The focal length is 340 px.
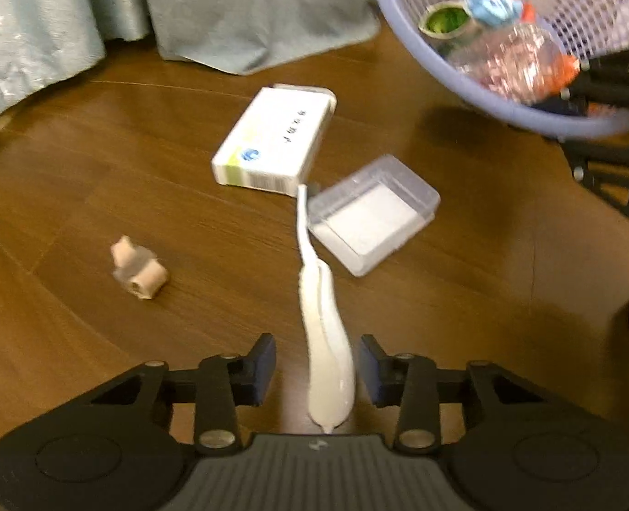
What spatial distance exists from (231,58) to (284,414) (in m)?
0.40

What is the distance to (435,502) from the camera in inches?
1.67

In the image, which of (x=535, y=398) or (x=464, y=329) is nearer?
(x=535, y=398)

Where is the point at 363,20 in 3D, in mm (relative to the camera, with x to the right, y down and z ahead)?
(71, -345, 412)

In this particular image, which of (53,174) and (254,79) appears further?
(254,79)

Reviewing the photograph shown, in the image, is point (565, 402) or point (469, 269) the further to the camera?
point (469, 269)

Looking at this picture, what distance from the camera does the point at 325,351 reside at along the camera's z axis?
0.614ft

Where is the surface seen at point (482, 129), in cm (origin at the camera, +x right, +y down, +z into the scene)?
(18.0, -13.6, 31.8)

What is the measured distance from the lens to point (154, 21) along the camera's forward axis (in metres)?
0.36

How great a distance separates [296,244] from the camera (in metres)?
0.24

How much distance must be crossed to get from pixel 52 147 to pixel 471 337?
48.3 centimetres

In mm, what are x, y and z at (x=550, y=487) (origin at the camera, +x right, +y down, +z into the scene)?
(41, 40, 38)

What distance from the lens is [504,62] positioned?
7.04 inches

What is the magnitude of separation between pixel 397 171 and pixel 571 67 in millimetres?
165

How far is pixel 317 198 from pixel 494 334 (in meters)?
0.16

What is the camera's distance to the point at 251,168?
9.80 inches

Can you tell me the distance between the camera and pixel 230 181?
26.3 centimetres

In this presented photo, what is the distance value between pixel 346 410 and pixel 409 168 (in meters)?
0.20

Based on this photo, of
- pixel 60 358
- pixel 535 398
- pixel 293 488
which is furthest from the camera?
pixel 60 358

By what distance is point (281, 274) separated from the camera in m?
0.23

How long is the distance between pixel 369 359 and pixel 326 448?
5.8cm

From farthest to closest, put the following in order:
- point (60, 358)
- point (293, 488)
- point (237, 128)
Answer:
1. point (237, 128)
2. point (60, 358)
3. point (293, 488)

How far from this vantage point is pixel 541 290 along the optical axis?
8.56 inches
